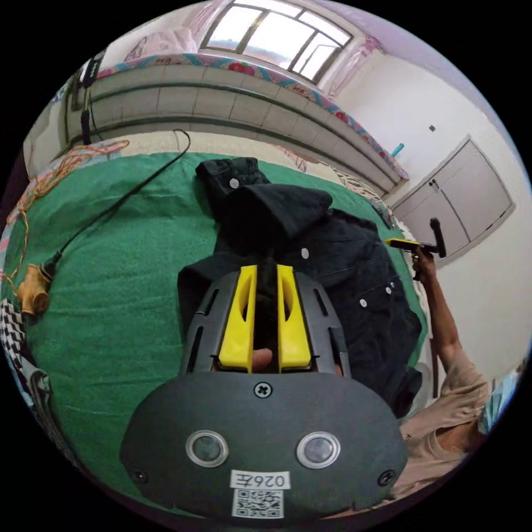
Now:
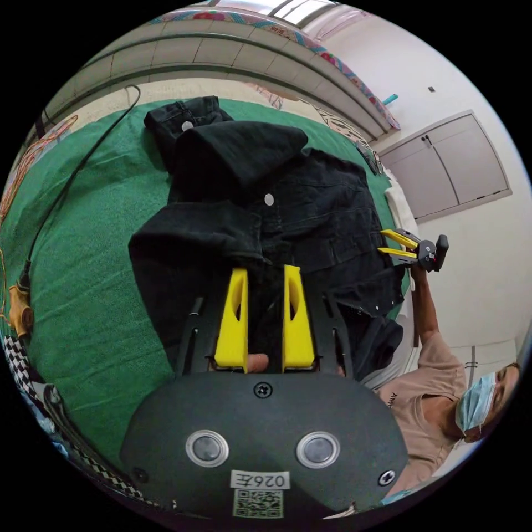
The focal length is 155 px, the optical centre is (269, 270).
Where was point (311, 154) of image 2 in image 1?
[333, 213]
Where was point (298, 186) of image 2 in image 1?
[324, 243]
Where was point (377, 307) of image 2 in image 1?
[397, 356]
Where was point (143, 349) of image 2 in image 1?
[168, 374]
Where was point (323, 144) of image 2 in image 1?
[342, 205]
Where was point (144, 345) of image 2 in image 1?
[171, 370]
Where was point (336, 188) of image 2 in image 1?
[356, 243]
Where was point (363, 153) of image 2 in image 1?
[377, 209]
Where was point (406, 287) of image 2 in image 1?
[424, 335]
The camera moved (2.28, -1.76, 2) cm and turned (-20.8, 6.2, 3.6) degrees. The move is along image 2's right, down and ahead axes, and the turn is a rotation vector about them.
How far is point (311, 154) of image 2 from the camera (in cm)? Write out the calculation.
Match in image 1: (333, 213)
Lens distortion: too large to triangulate
Estimated depth ≈ 29.3 cm
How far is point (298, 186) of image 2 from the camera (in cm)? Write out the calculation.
Match in image 1: (324, 243)
Lens distortion: too large to triangulate
Estimated depth ≈ 25.9 cm
